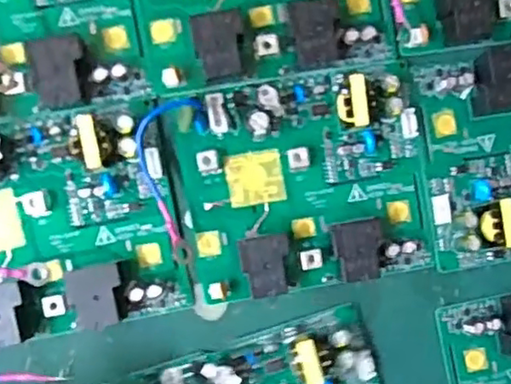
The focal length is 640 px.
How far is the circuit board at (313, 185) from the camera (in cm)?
34.2
